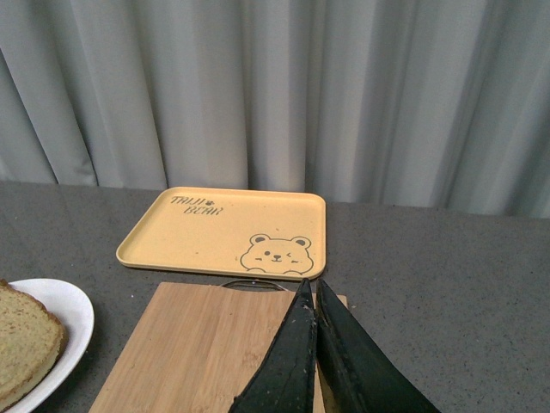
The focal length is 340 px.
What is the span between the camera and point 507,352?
14.61 inches

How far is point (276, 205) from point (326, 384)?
568 millimetres

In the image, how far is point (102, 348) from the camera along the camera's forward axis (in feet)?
1.24

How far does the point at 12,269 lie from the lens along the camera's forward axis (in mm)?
497

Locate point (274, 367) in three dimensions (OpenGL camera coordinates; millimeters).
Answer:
(0, -30, -66)

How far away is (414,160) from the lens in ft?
2.02

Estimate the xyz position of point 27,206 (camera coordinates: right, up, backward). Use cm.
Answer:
(-47.6, 0.9, -65.1)

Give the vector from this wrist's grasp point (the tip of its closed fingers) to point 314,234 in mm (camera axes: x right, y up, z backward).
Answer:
(56, -16, -462)

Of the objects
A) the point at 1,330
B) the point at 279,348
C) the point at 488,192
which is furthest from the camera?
the point at 488,192

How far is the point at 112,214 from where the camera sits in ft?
2.04

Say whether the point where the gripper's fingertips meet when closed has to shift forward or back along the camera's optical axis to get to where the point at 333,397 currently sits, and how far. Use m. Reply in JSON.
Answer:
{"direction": "back", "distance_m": 0.025}

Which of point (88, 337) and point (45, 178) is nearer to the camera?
point (88, 337)

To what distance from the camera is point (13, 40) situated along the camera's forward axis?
53.3cm

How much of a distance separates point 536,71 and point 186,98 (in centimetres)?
54.8

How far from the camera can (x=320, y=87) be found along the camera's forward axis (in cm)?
59.1

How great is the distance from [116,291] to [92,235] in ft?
0.53

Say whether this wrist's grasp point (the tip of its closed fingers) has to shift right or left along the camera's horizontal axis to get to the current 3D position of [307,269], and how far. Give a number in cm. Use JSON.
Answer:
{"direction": "right", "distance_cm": 3.7}

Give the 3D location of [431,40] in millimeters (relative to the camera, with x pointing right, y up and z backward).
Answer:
(240, 260, -520)

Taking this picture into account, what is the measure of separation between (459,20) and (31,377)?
0.67 m

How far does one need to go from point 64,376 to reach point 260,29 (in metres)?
0.51

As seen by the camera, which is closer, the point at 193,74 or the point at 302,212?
the point at 193,74

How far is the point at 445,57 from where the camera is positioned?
517 millimetres

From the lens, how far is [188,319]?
398 mm

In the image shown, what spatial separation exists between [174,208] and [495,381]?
0.54 metres

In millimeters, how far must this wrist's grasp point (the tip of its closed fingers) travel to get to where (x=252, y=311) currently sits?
322

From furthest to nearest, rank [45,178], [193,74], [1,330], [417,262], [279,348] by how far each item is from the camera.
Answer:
[45,178], [193,74], [417,262], [1,330], [279,348]

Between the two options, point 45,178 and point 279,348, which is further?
point 45,178
